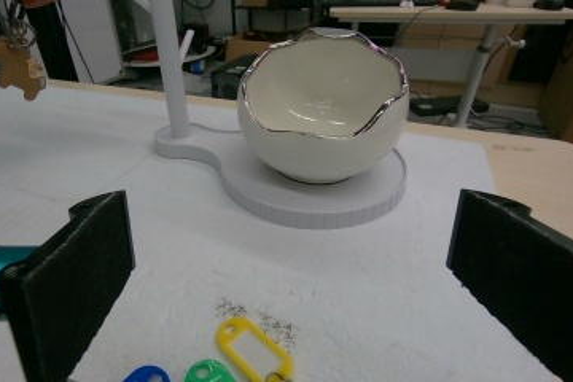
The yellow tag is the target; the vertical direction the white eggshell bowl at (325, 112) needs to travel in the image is down.
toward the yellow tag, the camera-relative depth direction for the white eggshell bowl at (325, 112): closer
